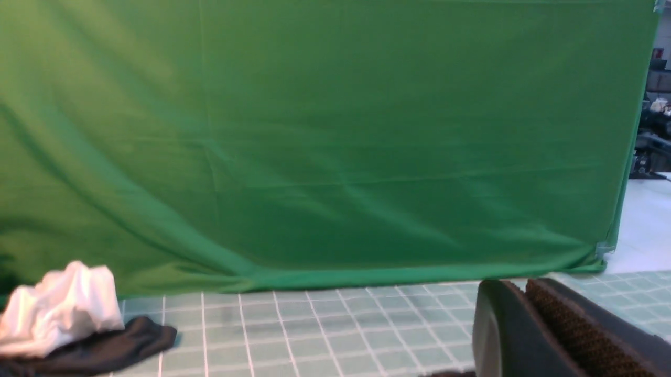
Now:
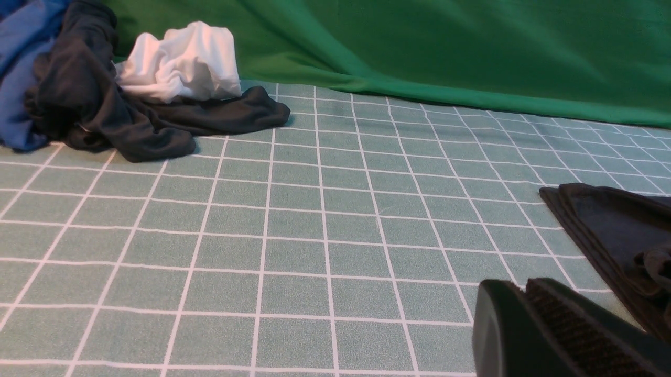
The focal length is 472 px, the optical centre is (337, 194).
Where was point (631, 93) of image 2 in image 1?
[483, 255]
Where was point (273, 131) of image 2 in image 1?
[160, 356]
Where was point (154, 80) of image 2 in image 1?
[30, 336]
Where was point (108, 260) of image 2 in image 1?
out of view
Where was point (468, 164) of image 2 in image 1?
[353, 359]
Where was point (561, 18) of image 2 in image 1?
[412, 206]
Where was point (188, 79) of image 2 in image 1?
[68, 326]
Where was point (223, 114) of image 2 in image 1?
[105, 355]
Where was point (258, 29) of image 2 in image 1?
[142, 247]
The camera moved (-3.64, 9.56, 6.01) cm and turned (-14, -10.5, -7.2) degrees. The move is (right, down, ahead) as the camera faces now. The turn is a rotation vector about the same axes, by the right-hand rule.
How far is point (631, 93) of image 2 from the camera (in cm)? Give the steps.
In image 1: (483, 255)
Lens distortion: small
With the camera's turn undone = (483, 255) rotated by (14, 10.5, 7.2) degrees = (581, 164)
Parallax in y = 164 - 93 = 71 px
Pixels from centre = 164 - 194 = -30 px
Depth = (focal length × move down - pixels from centre × move ahead) / parallax = (472 × 9.56 - (-30) × 6.01) / 71 = (4512.32 - (-180.3)) / 71 = 4692.62 / 71 = 66.1 cm
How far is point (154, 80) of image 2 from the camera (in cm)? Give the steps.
In image 1: (30, 336)
Lens distortion: small
With the camera's turn undone = (30, 336) rotated by (14, 10.5, 7.2) degrees = (142, 180)
Parallax in y = 180 - 80 = 100 px
Pixels from centre = 180 - 194 = -14 px
Depth = (focal length × move down - pixels from centre × move ahead) / parallax = (472 × 9.56 - (-14) × 6.01) / 100 = (4512.32 - (-84.14)) / 100 = 4596.46 / 100 = 46.0 cm
